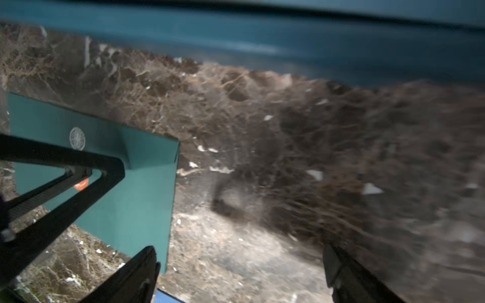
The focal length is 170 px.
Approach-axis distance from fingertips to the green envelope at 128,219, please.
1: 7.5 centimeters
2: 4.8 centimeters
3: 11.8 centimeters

2: 4.8 centimeters

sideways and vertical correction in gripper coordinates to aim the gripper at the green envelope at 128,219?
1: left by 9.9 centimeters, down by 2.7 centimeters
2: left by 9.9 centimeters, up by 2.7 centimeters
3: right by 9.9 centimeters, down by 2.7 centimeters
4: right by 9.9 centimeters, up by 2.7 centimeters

1: left by 9.9 centimeters, down by 2.7 centimeters

